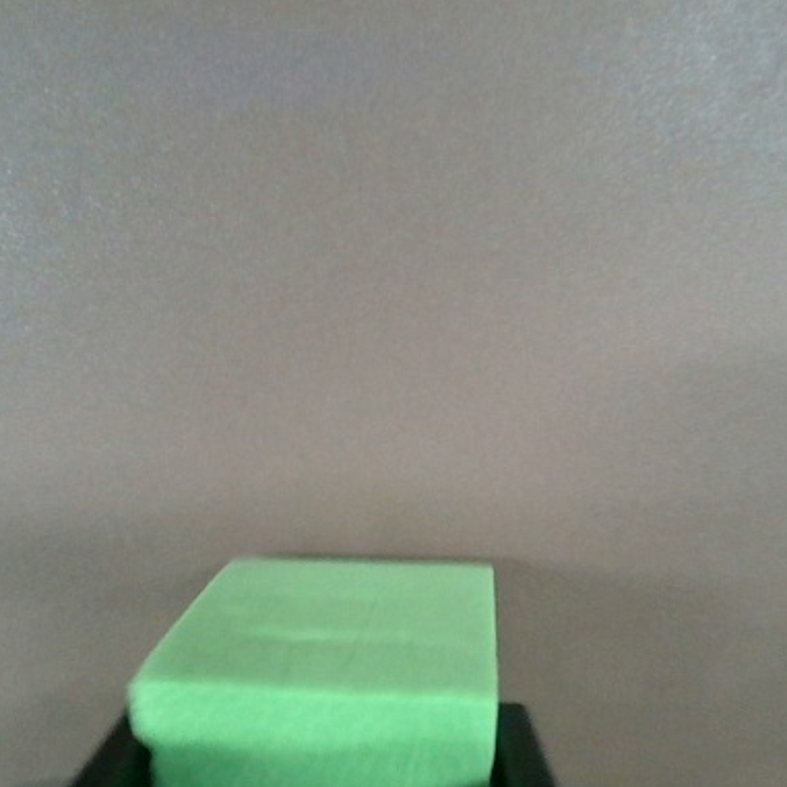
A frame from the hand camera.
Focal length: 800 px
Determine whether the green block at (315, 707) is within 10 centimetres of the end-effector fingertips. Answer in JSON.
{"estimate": true}
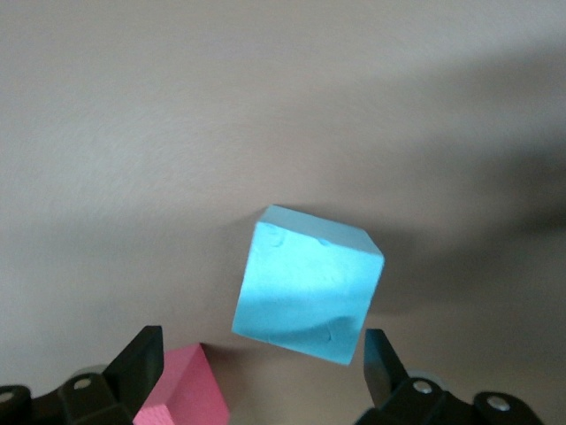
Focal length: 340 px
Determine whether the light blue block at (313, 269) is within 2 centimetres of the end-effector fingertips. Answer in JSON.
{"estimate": false}
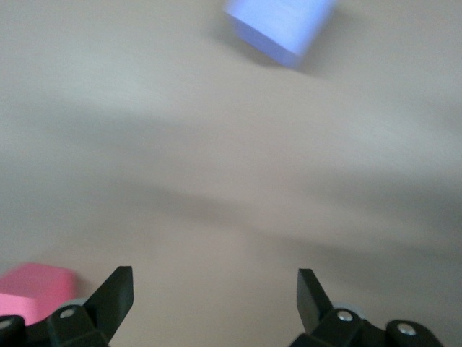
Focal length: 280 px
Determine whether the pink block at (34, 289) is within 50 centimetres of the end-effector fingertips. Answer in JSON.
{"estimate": true}
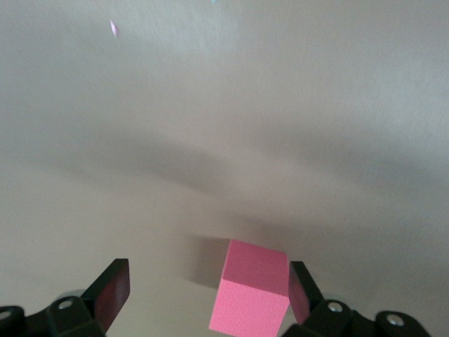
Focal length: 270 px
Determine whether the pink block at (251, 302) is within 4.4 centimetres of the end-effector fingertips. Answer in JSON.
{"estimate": false}
